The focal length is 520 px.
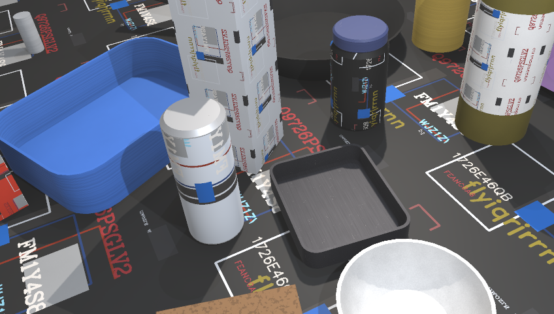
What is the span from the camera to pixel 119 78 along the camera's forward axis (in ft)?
2.269

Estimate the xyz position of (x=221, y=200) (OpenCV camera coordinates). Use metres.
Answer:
(-0.047, 0.037, 0.444)

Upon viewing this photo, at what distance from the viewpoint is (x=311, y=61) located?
63.1 centimetres

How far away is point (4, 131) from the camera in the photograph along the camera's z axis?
0.583m

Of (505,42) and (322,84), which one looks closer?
(505,42)

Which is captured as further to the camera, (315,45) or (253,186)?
(315,45)

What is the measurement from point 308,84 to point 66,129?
0.303m

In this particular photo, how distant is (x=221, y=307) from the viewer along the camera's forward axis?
0.393 metres

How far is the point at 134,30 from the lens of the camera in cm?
82.0

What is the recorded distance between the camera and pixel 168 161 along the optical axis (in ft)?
1.871

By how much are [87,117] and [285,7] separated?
347 millimetres

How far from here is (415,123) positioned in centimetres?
59.3

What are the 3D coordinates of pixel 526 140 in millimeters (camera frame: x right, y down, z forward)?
(268, -17, 557)

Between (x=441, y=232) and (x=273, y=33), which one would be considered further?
(x=273, y=33)

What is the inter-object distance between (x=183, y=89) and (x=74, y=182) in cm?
22.6

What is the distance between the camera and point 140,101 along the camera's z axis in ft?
2.173

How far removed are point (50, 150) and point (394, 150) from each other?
0.390 meters
